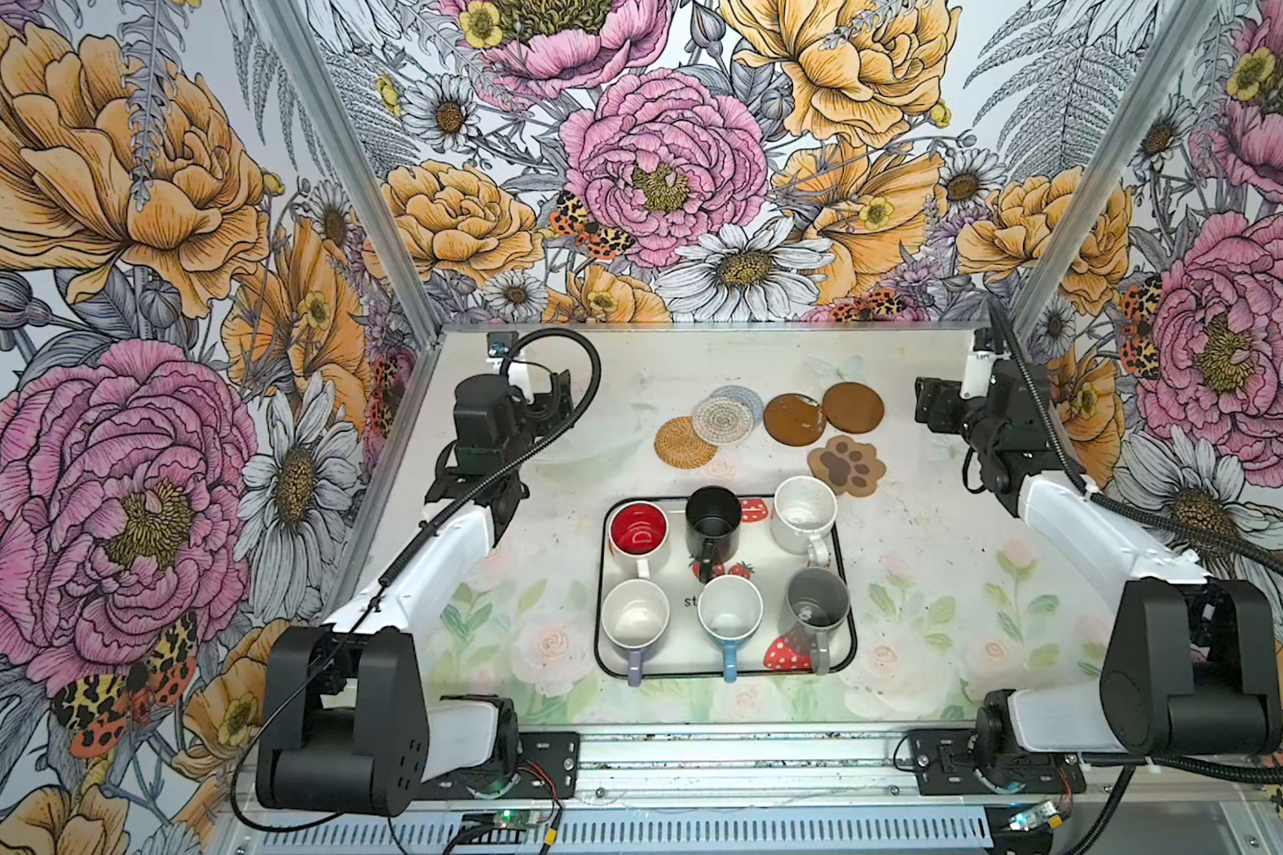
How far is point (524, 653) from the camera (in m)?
0.840
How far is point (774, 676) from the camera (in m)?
0.813
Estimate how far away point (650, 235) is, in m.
1.128
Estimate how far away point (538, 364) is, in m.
0.702
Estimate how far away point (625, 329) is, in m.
1.292
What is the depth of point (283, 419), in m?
0.843
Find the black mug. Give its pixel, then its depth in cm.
(713, 514), 92.1 cm
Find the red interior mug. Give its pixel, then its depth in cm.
(639, 529), 93.2 cm
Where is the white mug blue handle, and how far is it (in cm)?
(730, 611), 85.8 cm
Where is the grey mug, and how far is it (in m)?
(817, 598), 0.852 m
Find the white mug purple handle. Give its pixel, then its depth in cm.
(636, 613), 86.0 cm
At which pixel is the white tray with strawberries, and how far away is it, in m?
(655, 611), 0.854 m
